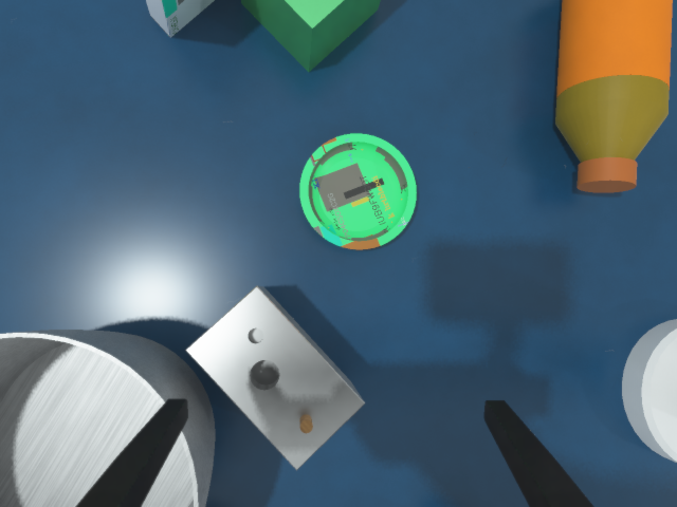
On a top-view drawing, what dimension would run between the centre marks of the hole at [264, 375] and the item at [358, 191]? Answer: 11 cm
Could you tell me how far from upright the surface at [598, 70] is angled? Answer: 43°
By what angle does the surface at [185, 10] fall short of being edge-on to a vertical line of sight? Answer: 14°
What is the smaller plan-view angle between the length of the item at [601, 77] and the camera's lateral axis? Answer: 85°
